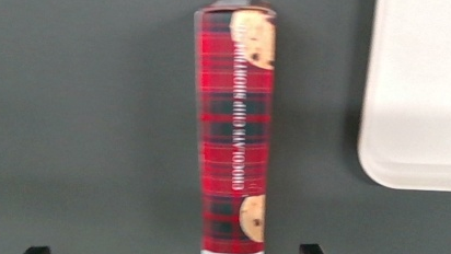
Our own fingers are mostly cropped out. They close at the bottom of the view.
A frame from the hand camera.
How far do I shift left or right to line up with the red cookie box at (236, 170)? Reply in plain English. For the fingers to line up with the red cookie box at (236, 170), the hand should shift 3.2 centimeters right.
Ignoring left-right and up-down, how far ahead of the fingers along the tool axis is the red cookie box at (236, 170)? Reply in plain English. To be level with the red cookie box at (236, 170), the gripper must still advance 7.9 centimeters.
